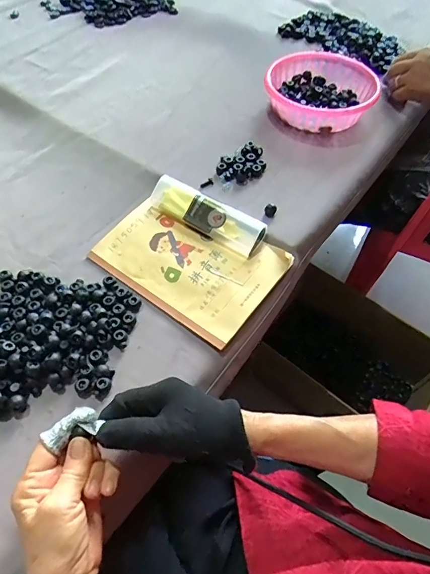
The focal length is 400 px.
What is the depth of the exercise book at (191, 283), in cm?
47.2
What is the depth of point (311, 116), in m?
0.582
